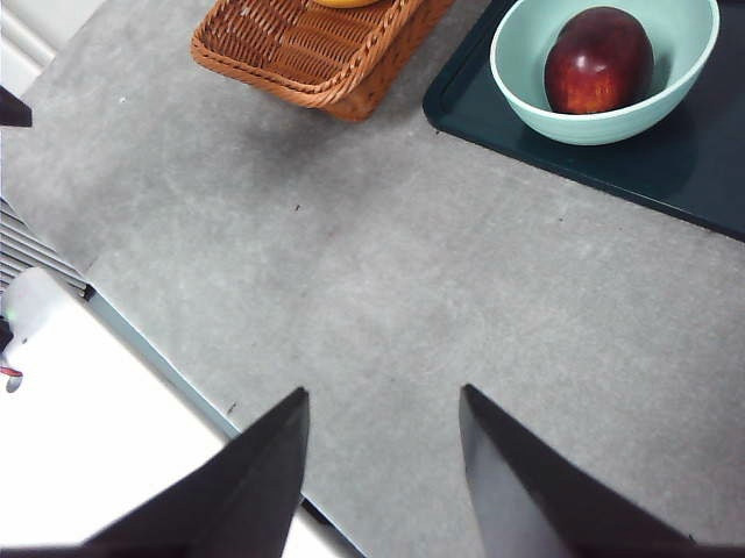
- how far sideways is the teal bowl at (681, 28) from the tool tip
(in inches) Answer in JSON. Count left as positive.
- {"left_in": -6.8}
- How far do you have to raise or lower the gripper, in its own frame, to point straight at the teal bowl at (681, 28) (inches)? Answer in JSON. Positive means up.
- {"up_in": 3.8}
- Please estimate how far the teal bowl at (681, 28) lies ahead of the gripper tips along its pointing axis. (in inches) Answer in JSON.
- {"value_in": 9.0}
